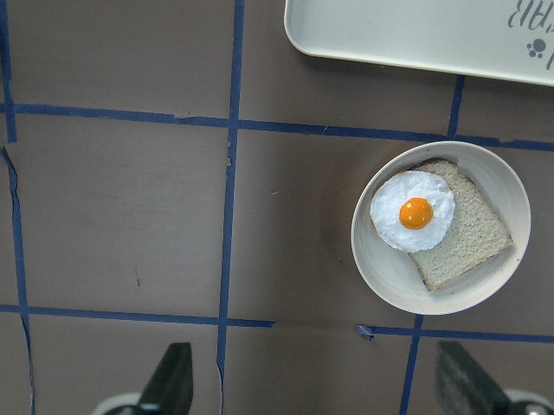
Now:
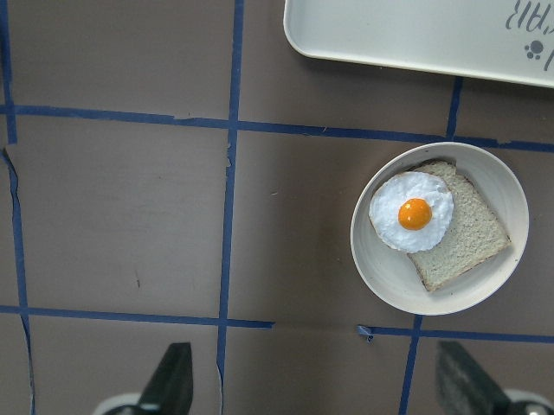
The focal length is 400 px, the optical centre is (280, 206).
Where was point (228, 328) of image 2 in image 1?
[228, 327]
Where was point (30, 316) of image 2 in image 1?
[30, 315]
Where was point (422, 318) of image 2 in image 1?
[423, 318]
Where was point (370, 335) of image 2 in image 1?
[371, 335]
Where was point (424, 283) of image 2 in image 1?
[425, 282]
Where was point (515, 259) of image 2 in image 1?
[517, 259]
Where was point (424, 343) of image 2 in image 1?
[425, 343]
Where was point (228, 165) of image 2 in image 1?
[229, 164]
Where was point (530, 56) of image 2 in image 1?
[532, 55]
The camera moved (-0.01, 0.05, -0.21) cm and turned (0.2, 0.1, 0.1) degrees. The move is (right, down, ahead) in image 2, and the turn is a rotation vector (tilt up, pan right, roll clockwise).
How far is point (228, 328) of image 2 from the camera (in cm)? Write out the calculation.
Match in image 1: (228, 327)
Lens distortion: small
With the camera's turn undone = (228, 327) rotated by (-0.2, -0.1, -0.1) degrees = (227, 329)
Disparity in x = 227 − 228 = -1 px, too small to triangulate
Depth ≈ 49.8 cm
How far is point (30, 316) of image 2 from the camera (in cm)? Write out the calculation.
Match in image 1: (30, 315)
Lens distortion: small
With the camera's turn undone = (30, 315) rotated by (-0.2, -0.1, -0.1) degrees = (29, 317)
Disparity in x = 29 − 30 = -1 px, too small to triangulate
Depth ≈ 49.0 cm
